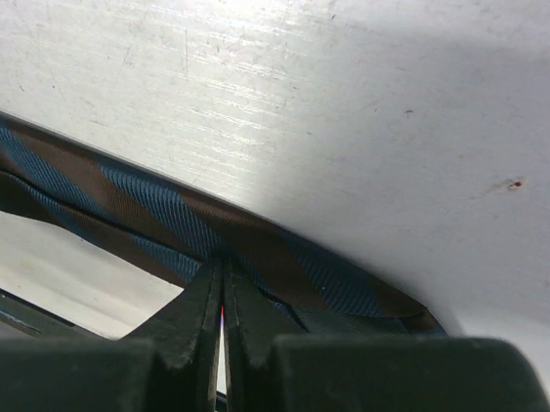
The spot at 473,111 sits 2.9 in from the camera.
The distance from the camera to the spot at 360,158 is 3.6 in.
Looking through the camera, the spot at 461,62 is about 2.7 in away.
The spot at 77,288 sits 10.1 in from the camera.
